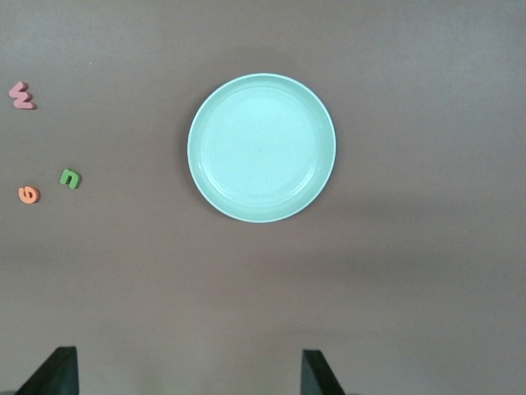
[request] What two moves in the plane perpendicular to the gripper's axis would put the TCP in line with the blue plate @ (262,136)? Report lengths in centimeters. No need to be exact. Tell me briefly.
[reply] The gripper should go 8cm to the right and 13cm up.
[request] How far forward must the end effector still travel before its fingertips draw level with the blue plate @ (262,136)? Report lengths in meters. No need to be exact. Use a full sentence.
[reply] The along-axis distance from the fingertips to the blue plate @ (262,136) works out to 0.38m.
